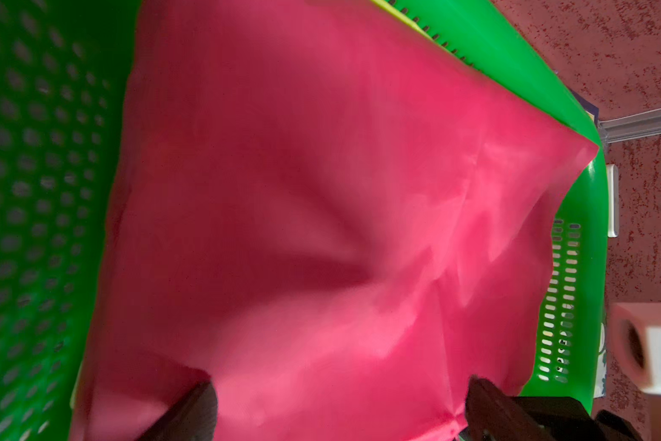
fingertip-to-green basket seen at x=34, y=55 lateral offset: left by 8.9 cm
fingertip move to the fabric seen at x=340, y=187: left by 0.0 cm; up by 5.4 cm; forward by 4.0 cm
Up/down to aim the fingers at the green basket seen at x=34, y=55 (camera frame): up
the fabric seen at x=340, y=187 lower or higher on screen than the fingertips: higher
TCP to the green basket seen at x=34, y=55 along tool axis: 3.3 cm
